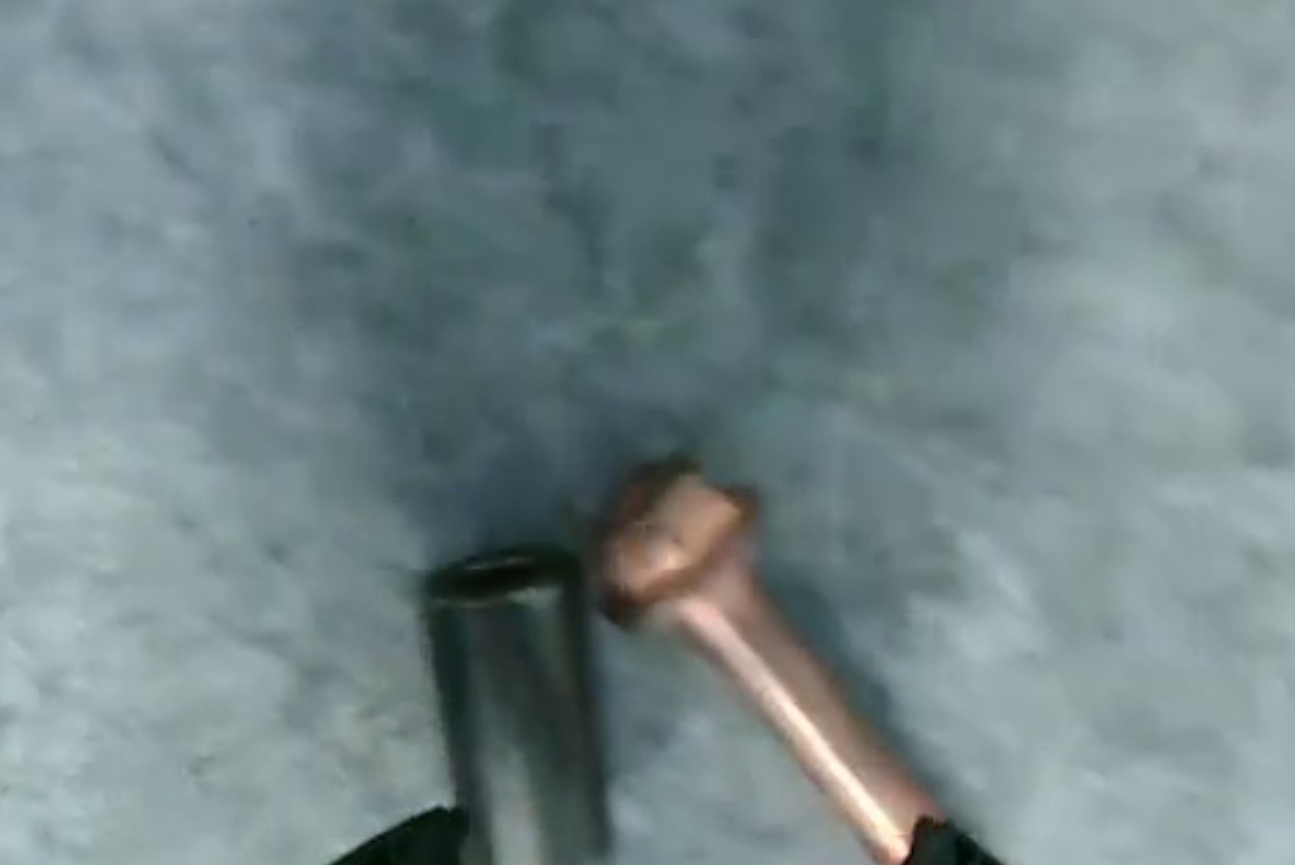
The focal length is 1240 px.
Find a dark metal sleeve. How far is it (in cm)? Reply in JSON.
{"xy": [509, 614], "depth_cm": 12.7}
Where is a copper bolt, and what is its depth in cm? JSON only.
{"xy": [675, 551], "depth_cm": 12.4}
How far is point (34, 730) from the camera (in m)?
0.14
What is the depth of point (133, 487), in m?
0.14
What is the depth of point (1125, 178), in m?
0.13
